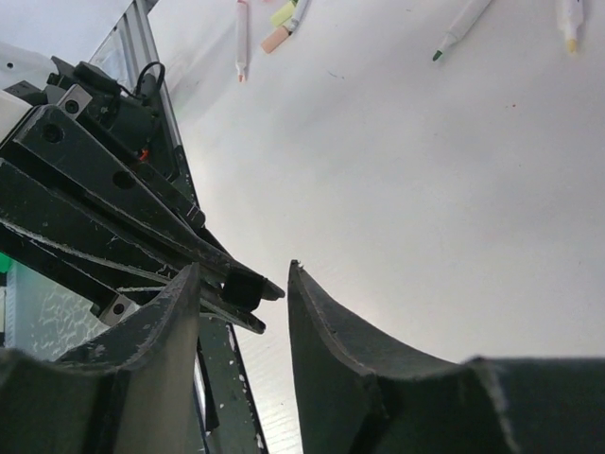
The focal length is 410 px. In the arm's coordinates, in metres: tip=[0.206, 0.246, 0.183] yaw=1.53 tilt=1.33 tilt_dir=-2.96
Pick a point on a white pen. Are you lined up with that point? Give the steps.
White pen: at (458, 27)
Spot straight below the gripper: (414, 320)
Error right in the picture ≈ 0.065 m
Error up in the picture ≈ 0.206 m
Picture right, in the arm's axes = (cos(yaw), sin(yaw)) = (cos(1.53), sin(1.53)) = (0.041, 0.999)
Picture up, in the arm's axes = (-sin(yaw), cos(yaw)) = (-0.999, 0.041)
Move = error right * picture right + error up * picture up = 0.065 * (0.041, 0.999) + 0.206 * (-0.999, 0.041) = (-0.203, 0.073) m
Target = tip + move = (0.206, 0.246) + (-0.203, 0.073) = (0.003, 0.319) m
Distance to move = sqrt((-0.203)^2 + 0.073^2) = 0.216 m
Lined up (within 0.02 m)? 0.216 >= 0.02, so no
